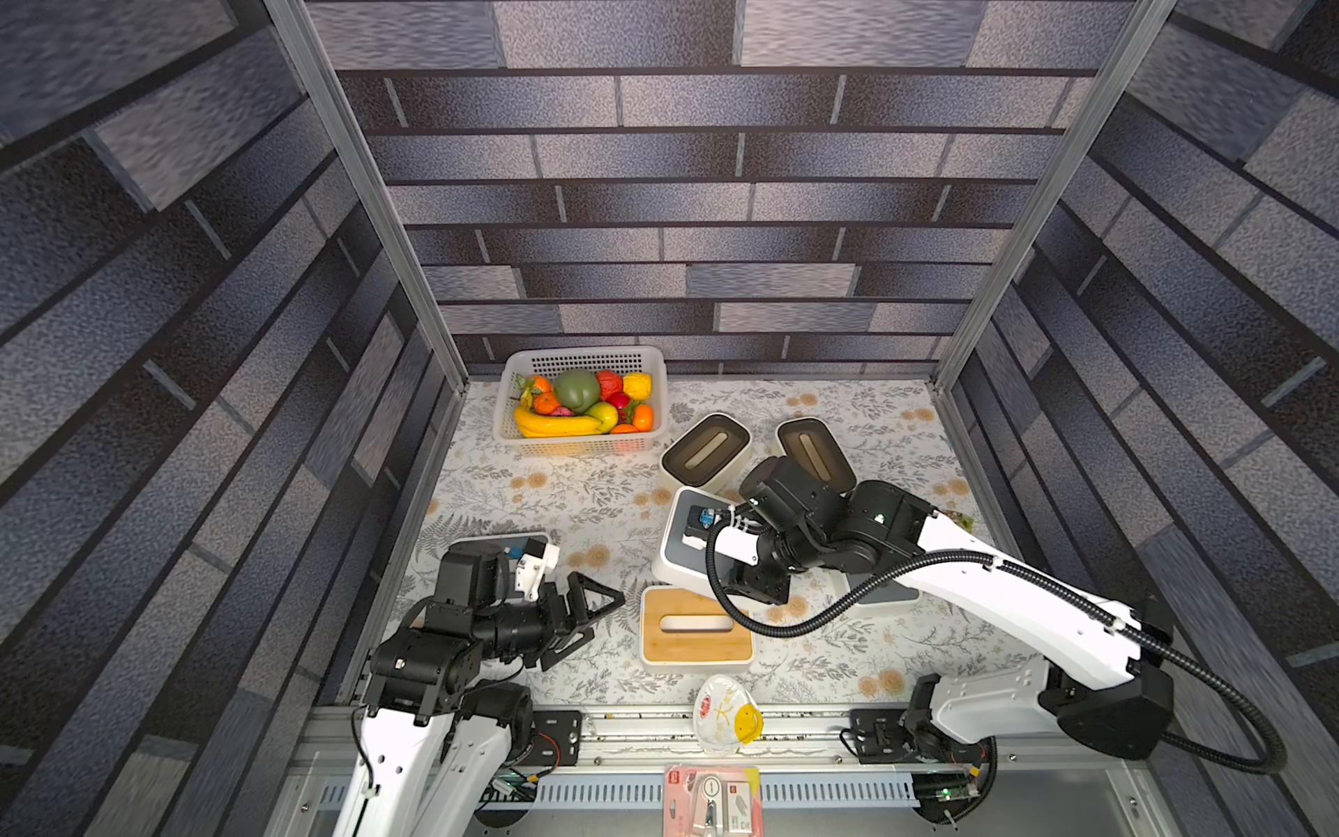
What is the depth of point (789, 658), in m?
0.83
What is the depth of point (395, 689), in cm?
45.8
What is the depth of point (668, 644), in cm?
78.8
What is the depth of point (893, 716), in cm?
76.9
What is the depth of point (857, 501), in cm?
50.4
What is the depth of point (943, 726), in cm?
62.5
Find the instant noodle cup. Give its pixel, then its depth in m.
(727, 720), 0.691 m
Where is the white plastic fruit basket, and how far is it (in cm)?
(553, 400), 110.0 cm
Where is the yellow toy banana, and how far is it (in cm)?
(531, 425), 102.0 cm
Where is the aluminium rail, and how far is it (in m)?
(792, 727), 0.781 m
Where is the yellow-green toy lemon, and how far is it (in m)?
(604, 411), 1.061 m
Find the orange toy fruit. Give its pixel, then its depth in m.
(643, 416), 1.085 m
